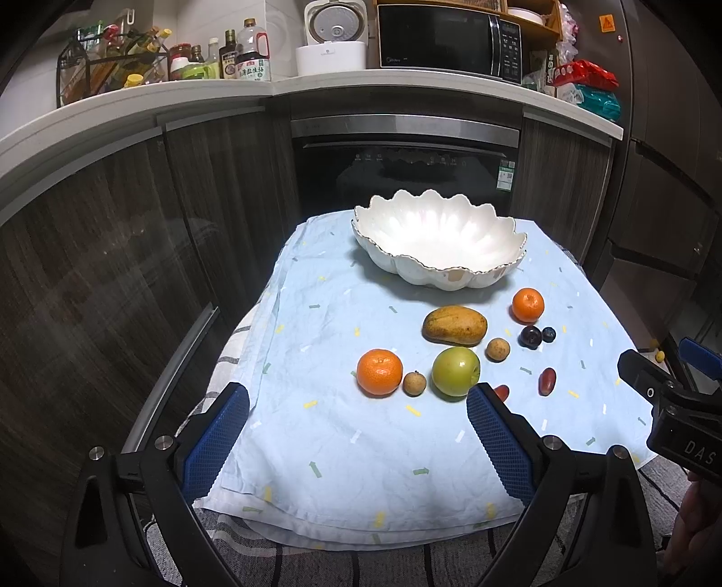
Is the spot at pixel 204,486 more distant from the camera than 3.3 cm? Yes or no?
Yes

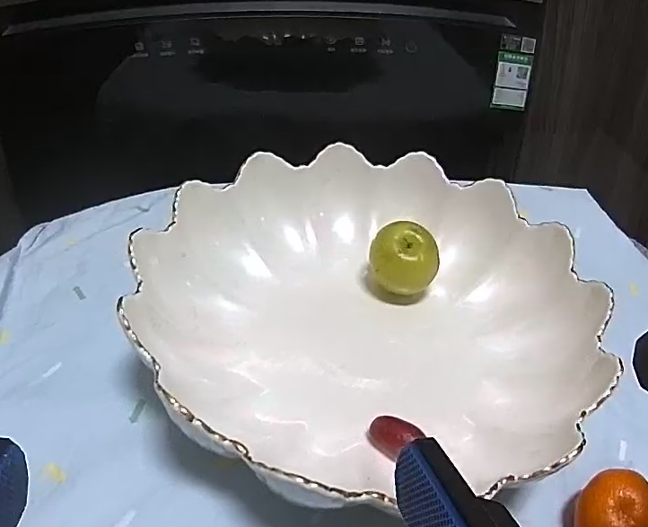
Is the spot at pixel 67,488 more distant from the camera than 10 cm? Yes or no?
Yes

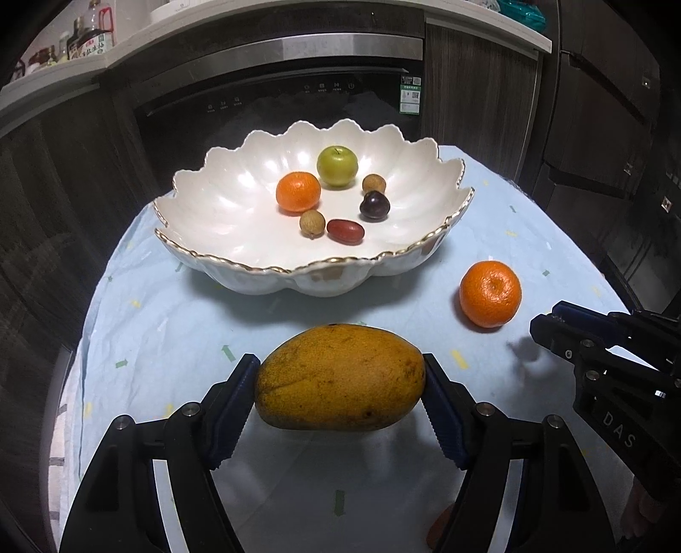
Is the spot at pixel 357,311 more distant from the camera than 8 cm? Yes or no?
Yes

